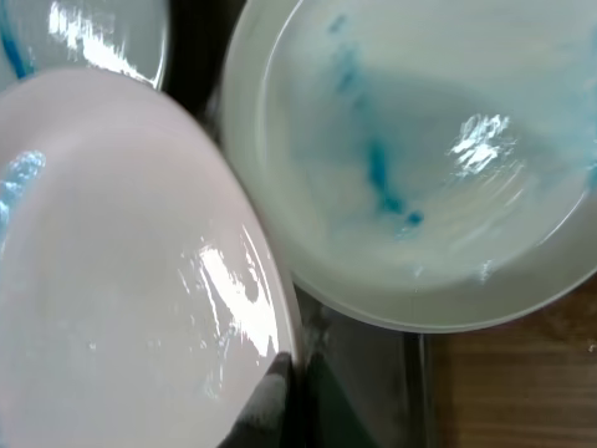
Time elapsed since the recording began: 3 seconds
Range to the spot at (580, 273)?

Approximately 193 millimeters.

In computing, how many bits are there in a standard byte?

Eight bits

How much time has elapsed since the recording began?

3 seconds

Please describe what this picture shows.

The picture shows glossy, pale plates with blue smears, dark gripper tips at the rim of one of them, and a brown wood-like surface at the lower right.

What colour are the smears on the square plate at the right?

The plate is round; its smears are blue.

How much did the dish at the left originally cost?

The photo does not show what the dish cost.

